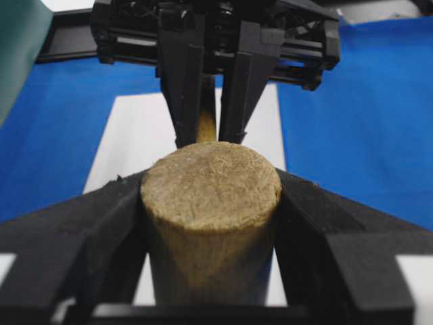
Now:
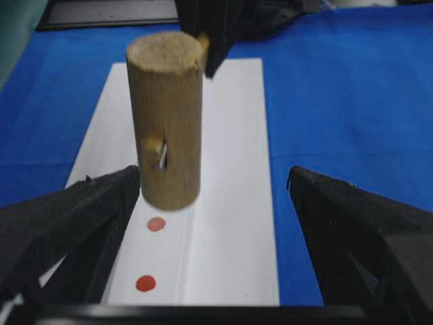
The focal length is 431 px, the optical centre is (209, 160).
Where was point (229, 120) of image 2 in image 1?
hidden
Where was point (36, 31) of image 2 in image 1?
[35, 63]
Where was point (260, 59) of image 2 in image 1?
[274, 85]
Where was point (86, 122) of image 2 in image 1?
[89, 166]
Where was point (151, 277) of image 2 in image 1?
out of view
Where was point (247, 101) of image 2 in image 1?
[265, 134]
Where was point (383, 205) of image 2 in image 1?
on the gripper
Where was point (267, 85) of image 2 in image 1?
[285, 114]
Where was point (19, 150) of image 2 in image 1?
[17, 201]
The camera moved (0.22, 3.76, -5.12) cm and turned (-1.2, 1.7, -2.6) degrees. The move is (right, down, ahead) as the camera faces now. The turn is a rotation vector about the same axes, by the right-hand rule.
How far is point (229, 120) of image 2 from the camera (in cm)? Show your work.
Match in image 1: hidden, so can't triangulate
Estimated depth: about 53.0 cm
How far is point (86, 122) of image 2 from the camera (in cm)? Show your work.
Match in image 1: (89, 166)
Lens distortion: small
Corrected for the turn = (89, 166) rotated by (1.2, -1.7, 2.6) degrees = (75, 151)
Parallax in y = 151 - 122 = 29 px
Pixels from centre = 151 - 160 = -9 px
Depth = (focal length * move down - pixels from centre * move ahead) / parallax = (431 * 3.76 - (-9) * (-5.12)) / 29 = (1620.56 - 46.08) / 29 = 1574.48 / 29 = 54.3 cm
